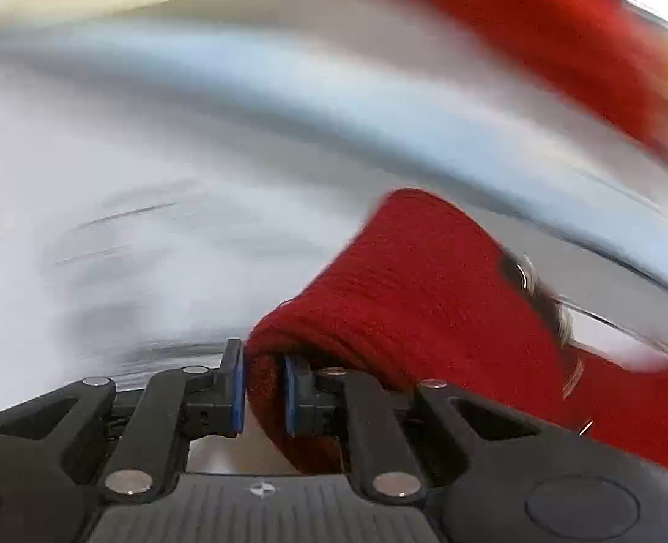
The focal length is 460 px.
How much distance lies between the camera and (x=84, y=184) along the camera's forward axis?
0.284 meters

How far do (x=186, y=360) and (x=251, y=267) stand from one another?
0.079 m

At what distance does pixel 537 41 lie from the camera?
1.566 feet

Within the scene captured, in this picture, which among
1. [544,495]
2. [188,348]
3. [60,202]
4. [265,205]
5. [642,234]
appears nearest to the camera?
[544,495]

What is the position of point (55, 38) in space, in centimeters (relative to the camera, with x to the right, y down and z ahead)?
(-30.3, -25.8, 38.8)

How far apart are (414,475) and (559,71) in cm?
59.3

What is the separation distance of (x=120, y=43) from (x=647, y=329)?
0.630m

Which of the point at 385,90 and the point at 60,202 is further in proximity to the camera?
the point at 385,90

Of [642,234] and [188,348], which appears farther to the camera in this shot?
[642,234]

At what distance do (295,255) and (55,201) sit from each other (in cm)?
17.0

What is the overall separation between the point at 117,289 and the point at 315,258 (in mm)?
131

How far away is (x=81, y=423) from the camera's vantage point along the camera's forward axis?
7.1cm

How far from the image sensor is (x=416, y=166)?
43.1 cm

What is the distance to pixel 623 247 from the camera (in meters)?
0.457

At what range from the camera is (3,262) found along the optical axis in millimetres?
223

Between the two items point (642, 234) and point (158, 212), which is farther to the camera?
point (642, 234)

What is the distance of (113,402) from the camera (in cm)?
8.6

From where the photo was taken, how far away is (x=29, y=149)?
28.6 cm

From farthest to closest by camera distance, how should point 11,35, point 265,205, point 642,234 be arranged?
point 642,234, point 11,35, point 265,205

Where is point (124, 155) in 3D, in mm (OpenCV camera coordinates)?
(-159, -89, 315)

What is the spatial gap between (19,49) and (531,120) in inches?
25.11

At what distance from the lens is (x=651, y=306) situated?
0.421 m

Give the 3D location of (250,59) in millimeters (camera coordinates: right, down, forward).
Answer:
(-82, -219, 429)
